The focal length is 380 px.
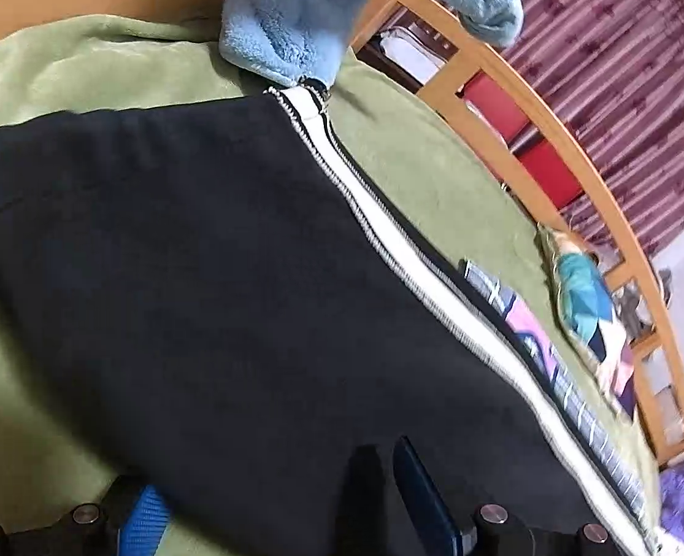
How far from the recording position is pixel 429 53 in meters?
1.50

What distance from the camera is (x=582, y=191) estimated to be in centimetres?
190.7

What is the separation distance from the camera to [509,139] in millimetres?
1763

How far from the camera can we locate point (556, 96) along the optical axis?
5.449ft

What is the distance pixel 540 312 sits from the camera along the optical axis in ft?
1.66

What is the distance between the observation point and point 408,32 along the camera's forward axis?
1508mm

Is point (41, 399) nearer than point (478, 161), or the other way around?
point (41, 399)

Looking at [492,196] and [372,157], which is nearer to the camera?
[372,157]

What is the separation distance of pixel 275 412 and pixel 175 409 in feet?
0.10

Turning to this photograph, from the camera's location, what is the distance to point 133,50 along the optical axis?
0.19 metres

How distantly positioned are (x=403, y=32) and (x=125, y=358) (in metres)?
1.85

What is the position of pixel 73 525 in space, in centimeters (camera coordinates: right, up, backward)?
(-5.2, -4.7, -4.8)

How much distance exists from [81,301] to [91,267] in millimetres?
11

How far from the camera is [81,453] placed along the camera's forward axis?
0.07 meters

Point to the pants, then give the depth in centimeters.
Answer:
(207, 285), 11.0 centimeters

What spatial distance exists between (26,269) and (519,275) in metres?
0.57

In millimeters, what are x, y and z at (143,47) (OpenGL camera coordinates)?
(-126, 167, -201)

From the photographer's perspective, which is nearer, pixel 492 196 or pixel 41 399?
pixel 41 399
